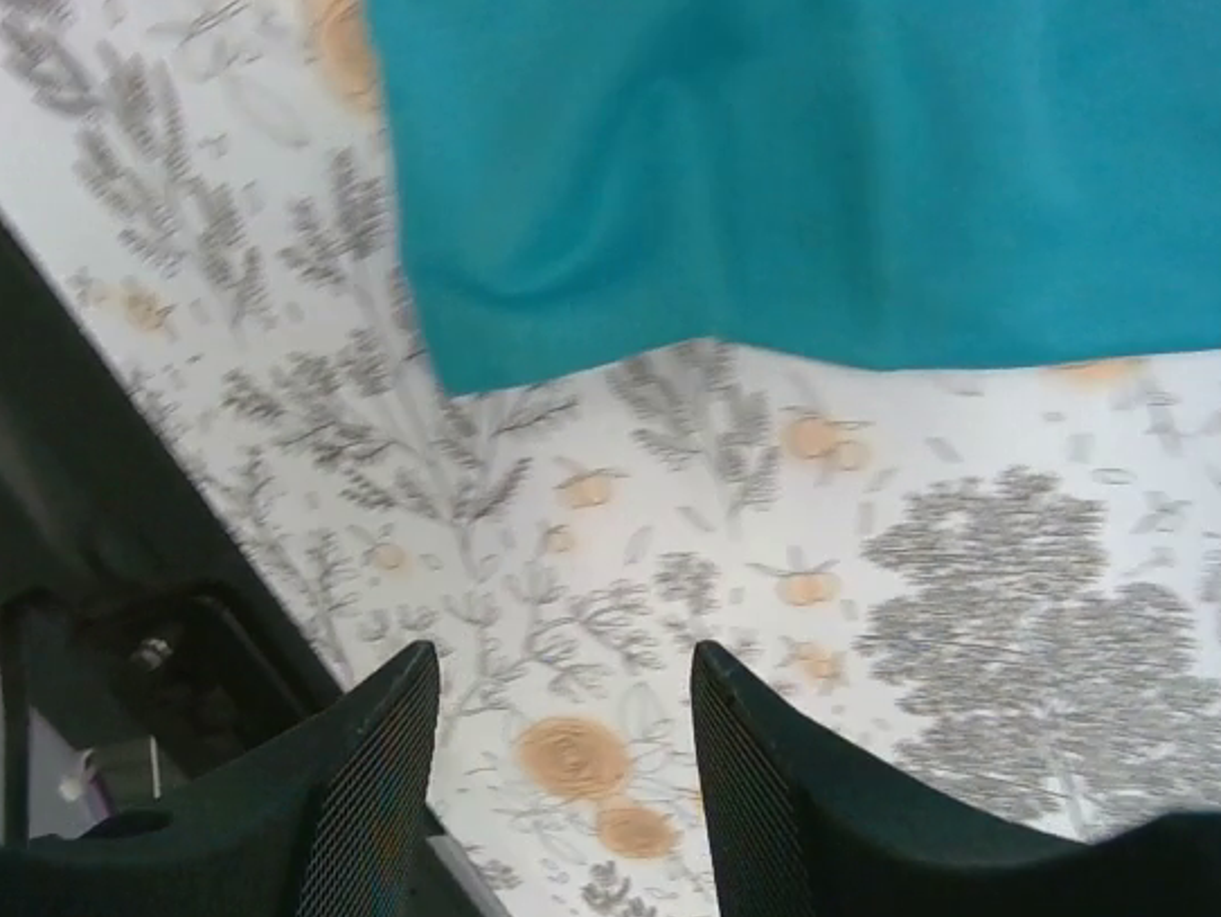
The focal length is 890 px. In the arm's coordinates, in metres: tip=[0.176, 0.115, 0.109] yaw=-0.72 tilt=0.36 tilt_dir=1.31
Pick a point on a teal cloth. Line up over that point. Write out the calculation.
Teal cloth: at (863, 181)
Where the gripper would land: (630, 421)
Offset right in the picture ≈ 0.049 m
Offset up in the picture ≈ 0.062 m
Picture right, in the arm's axes = (cos(yaw), sin(yaw)) = (cos(-0.72), sin(-0.72)) = (0.752, -0.659)
Picture up, in the arm's axes = (-sin(yaw), cos(yaw)) = (0.659, 0.752)
Move = offset right × picture right + offset up × picture up = 0.049 × (0.752, -0.659) + 0.062 × (0.659, 0.752) = (0.078, 0.014) m
Goal = tip + move = (0.176, 0.115) + (0.078, 0.014) = (0.254, 0.129) m
Distance to move = √(0.078² + 0.014²) = 0.079 m
Lined up before the move (within 0.02 m)? 0.079 ≥ 0.02, so no
